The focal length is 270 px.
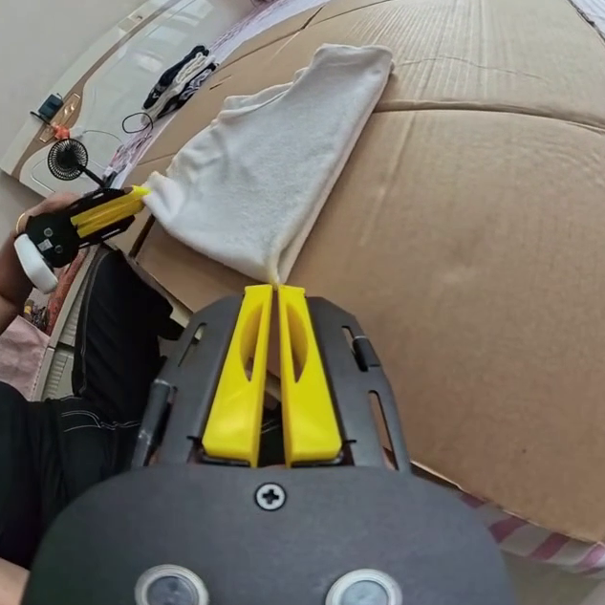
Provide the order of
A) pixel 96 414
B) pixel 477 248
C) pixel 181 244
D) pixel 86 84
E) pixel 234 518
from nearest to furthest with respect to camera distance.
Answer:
pixel 234 518 → pixel 477 248 → pixel 181 244 → pixel 96 414 → pixel 86 84

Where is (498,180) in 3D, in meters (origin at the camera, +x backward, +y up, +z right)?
(-0.162, 0.089, 0.152)

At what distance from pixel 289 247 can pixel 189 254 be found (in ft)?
0.557

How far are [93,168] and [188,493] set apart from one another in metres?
1.820

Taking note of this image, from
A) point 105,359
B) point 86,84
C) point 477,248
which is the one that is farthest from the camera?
point 86,84

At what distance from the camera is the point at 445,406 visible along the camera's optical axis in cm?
14.3

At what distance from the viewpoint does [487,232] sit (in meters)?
0.158

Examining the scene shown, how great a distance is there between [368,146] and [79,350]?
814mm

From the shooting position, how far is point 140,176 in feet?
2.409

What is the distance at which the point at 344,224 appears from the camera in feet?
0.748

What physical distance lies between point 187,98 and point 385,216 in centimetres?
131.4

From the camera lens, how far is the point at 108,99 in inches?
41.31

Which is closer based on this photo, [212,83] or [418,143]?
[418,143]

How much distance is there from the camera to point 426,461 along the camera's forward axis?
137 millimetres

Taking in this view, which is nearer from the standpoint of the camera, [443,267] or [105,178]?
[443,267]

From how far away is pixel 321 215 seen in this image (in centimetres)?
24.5

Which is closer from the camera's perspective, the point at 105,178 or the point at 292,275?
the point at 292,275

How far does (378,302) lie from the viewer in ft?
0.617

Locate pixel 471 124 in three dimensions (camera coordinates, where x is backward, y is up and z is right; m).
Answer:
(-0.186, 0.157, 0.160)

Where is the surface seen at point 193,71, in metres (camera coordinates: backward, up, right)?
(-0.904, 1.099, -0.487)

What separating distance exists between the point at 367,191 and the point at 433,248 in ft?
0.279

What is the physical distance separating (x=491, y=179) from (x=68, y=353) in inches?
67.19

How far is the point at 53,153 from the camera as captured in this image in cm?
79.5
